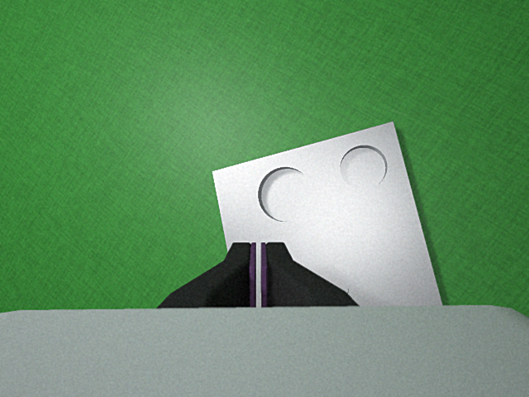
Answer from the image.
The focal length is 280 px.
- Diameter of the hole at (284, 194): 3.3 centimeters
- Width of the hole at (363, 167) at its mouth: 2.5 centimeters
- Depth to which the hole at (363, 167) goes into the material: 0.7 centimeters
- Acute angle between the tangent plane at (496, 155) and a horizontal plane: 0 degrees
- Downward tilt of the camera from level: 74 degrees
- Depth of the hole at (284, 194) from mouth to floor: 0.8 centimeters
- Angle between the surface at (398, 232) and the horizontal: 0 degrees
